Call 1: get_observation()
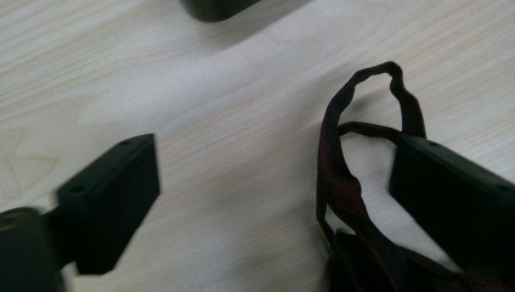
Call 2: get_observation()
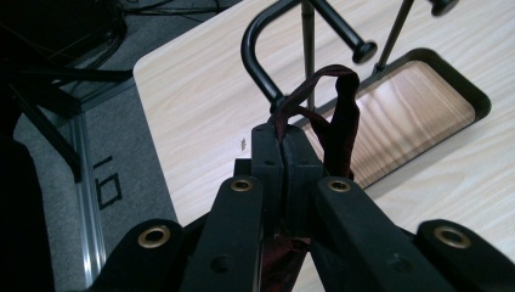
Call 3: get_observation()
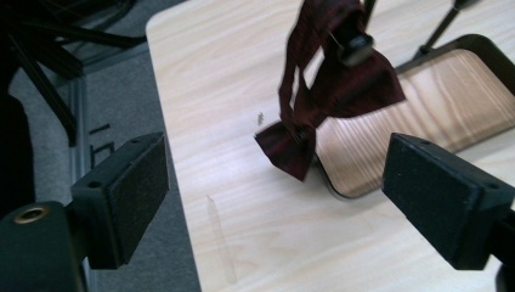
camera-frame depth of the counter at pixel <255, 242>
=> 25.8 cm.
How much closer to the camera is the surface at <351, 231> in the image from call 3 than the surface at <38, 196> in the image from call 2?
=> 92.0 cm.
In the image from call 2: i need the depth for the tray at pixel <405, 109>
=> 28.4 cm.
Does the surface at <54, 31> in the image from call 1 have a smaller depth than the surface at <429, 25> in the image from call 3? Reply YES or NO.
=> YES.
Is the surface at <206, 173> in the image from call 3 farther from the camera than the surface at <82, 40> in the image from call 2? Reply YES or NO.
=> NO.
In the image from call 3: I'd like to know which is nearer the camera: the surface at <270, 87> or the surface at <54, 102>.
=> The surface at <270, 87>.
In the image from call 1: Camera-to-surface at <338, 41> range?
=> 12.8 cm.
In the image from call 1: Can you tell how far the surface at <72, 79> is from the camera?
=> 13.3 cm.
